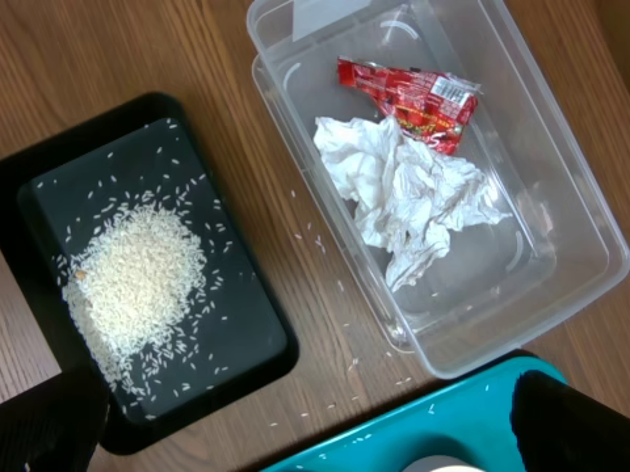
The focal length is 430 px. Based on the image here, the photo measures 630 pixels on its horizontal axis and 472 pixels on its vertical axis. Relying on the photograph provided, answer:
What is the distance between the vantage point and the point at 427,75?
38.7 cm

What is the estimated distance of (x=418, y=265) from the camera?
402 mm

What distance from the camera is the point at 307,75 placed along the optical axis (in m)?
0.413

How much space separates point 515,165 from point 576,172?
87mm

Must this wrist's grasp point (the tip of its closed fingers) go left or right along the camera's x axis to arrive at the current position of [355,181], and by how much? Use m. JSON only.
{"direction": "right", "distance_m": 0.037}

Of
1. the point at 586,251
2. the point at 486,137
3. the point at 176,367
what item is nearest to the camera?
the point at 586,251

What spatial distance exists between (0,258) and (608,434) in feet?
1.501

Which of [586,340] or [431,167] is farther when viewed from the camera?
[586,340]

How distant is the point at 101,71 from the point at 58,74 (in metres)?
0.039

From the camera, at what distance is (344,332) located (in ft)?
1.354

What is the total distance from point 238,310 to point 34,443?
1.091 feet

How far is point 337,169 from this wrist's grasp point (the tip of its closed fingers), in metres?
0.307

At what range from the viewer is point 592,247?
35.1 centimetres

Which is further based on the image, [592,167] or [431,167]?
[592,167]

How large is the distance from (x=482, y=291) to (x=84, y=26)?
0.462 m

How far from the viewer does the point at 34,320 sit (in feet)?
1.256

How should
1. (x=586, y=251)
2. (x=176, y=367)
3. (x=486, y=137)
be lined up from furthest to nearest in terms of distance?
1. (x=486, y=137)
2. (x=176, y=367)
3. (x=586, y=251)

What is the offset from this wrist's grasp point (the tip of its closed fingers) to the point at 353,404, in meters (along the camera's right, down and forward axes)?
(0.039, 0.129, 0.316)

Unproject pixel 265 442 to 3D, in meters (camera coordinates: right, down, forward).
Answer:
(-0.047, 0.196, 0.402)

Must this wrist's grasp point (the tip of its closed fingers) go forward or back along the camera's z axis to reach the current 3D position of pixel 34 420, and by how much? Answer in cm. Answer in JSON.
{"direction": "back", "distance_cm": 2.4}

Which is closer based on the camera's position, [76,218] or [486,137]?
[76,218]

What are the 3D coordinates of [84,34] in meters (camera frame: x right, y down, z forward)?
(-0.218, -0.191, 0.399)

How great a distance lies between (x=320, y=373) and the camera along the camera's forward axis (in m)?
0.409

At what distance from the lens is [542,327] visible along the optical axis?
0.318 meters

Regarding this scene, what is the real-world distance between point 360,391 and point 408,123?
25.8cm

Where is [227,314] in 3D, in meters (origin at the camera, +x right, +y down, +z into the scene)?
(-0.082, 0.073, 0.400)

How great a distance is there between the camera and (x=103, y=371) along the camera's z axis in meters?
0.386
